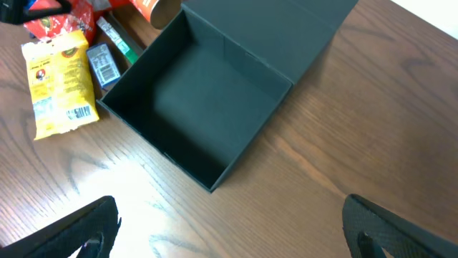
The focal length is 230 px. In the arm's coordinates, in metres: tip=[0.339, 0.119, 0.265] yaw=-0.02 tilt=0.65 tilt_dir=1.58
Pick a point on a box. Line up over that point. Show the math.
Box: at (197, 96)
Going straight down, the gripper lands at: (231, 188)
Offset right in the picture ≈ -0.057 m
Offset up in the picture ≈ 0.149 m
Picture right, in the arm's axes = (cos(yaw), sin(yaw)) = (cos(-0.02), sin(-0.02)) = (1.000, -0.020)
Picture up, in the arm's axes = (-sin(yaw), cos(yaw)) = (0.020, 1.000)
Move = offset right × picture right + offset up × picture up = -0.057 × (1.000, -0.020) + 0.149 × (0.020, 1.000) = (-0.054, 0.150) m
New position = tip + move = (0.339, 0.119) + (-0.054, 0.150) = (0.285, 0.269) m
Distance to move = √((-0.054)² + 0.150²) = 0.159 m
Lined up before the move (within 0.02 m)? 0.159 ≥ 0.02, so no
